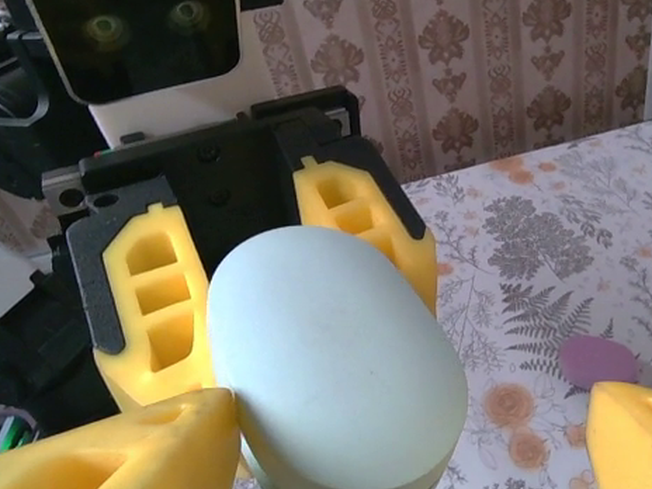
To centre the tiny pink earbud seen at [597, 360] in the photo, should the camera be panned left or right?
Answer:
right
Coming at the tiny pink earbud seen at [597, 360] from the side nearest the gripper: is that from the left or right in the image?
Answer:
left
